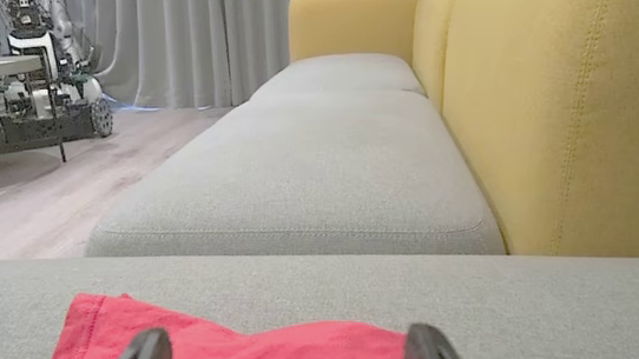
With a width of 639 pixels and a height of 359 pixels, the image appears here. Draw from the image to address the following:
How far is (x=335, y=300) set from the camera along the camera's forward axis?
0.433m

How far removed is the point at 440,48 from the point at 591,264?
1356 millimetres

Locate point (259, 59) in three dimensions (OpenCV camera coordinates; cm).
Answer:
(-40.3, -77.9, 406.7)

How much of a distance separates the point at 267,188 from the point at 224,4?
3.406 meters

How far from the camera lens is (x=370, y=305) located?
42.3 cm

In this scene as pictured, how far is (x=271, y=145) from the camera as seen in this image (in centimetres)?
102.6

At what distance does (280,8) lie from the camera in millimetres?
3972

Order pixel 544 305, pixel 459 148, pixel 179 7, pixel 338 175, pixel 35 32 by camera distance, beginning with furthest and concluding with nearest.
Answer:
pixel 179 7 > pixel 35 32 > pixel 459 148 > pixel 338 175 > pixel 544 305

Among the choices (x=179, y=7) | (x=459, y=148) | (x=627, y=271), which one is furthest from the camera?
(x=179, y=7)

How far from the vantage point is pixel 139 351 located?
0.318 feet

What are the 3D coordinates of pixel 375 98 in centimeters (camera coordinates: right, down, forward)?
(13.5, -19.4, 151.5)

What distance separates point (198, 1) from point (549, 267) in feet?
12.539

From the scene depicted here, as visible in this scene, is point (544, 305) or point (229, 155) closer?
point (544, 305)

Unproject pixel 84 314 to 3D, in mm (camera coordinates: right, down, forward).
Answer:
(-137, 78, 323)

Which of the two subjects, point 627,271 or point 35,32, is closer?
point 627,271

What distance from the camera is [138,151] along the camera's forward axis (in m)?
2.871

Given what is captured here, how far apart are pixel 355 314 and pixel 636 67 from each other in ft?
1.315

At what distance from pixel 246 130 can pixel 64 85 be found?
92.66 inches

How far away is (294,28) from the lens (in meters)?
3.121

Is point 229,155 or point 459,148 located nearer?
point 229,155

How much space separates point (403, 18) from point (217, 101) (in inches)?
63.99

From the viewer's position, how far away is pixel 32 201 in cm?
209.2

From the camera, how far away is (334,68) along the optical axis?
7.606ft
